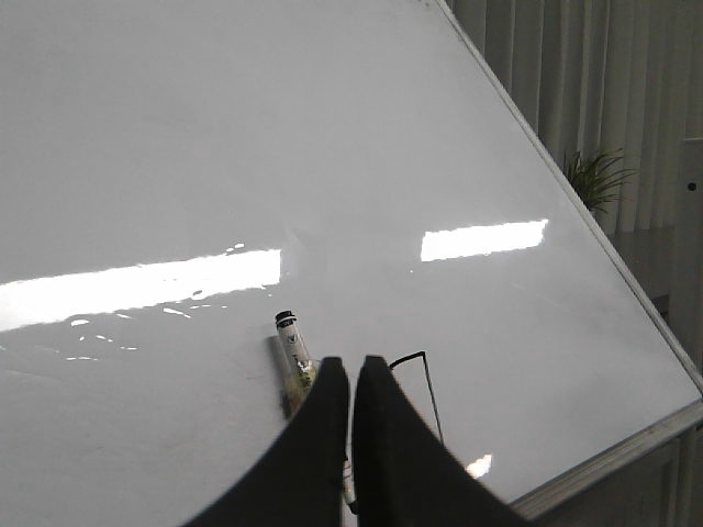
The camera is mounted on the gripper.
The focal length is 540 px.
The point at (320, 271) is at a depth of 0.447 m.
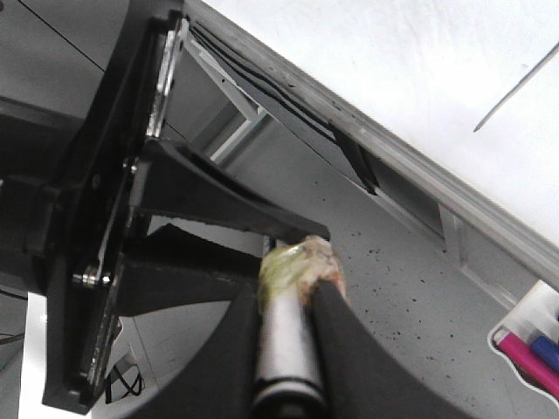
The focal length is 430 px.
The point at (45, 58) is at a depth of 0.951 m.
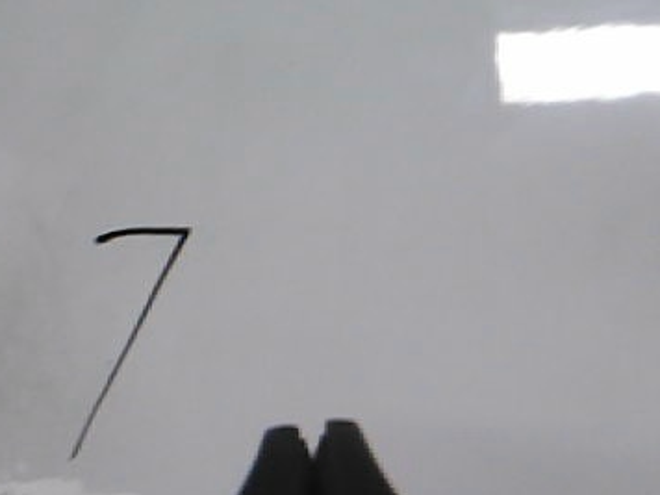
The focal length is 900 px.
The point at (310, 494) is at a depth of 0.094 m.
